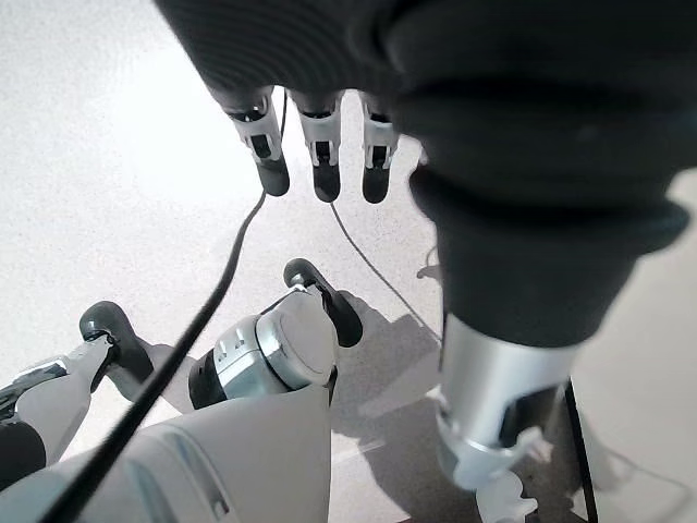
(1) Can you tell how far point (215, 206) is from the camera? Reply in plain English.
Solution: That's 0.61 m.
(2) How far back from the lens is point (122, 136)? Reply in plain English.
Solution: About 0.60 m.
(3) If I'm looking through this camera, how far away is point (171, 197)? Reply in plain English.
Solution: Roughly 0.61 m from the viewpoint.
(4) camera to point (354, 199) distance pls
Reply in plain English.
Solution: The depth is 0.61 m.
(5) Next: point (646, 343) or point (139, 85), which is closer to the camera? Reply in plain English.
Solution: Point (646, 343) is closer.
